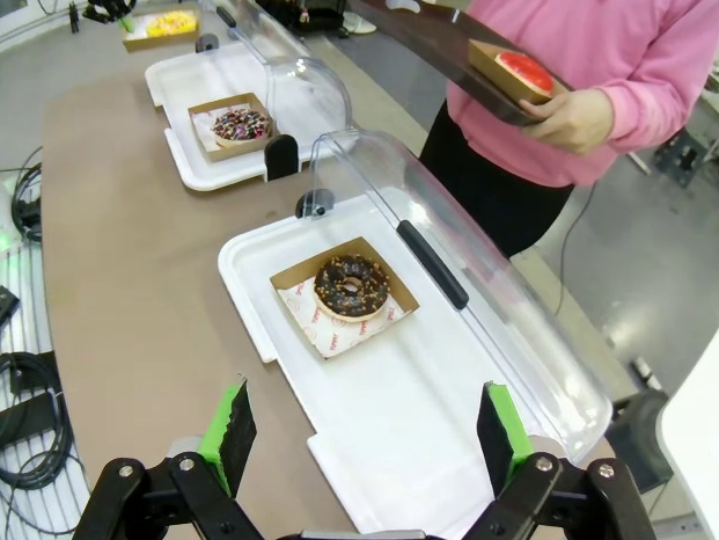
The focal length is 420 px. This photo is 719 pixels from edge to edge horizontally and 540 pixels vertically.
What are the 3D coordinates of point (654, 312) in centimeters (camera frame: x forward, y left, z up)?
(186.7, -159.1, -22.0)

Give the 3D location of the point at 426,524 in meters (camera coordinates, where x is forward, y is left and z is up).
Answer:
(0.387, -0.072, -0.270)

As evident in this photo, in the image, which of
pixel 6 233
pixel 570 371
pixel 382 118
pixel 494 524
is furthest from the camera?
pixel 382 118

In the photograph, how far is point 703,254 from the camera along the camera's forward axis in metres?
2.233

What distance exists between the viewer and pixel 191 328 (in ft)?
1.606

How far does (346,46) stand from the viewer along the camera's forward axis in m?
2.834

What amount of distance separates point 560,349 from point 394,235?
317 mm

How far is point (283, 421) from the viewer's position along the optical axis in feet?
1.452

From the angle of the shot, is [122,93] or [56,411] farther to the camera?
[122,93]

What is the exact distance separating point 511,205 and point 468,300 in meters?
0.433

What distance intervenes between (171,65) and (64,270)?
0.542 meters

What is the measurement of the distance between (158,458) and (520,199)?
66.0 centimetres

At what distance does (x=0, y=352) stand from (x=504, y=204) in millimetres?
946

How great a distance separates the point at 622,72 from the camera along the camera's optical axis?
43.6 cm

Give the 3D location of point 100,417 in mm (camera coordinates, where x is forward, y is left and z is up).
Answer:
(405, 303, -171)

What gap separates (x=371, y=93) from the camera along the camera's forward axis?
248.3 centimetres

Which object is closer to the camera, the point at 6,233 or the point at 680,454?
the point at 680,454

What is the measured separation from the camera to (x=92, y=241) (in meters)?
0.537

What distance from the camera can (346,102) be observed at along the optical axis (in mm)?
632

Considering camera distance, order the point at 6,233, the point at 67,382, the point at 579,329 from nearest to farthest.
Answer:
the point at 67,382 → the point at 6,233 → the point at 579,329

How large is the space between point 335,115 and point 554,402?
554mm

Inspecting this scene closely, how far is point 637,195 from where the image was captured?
2419 millimetres

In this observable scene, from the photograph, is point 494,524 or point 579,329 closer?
point 494,524
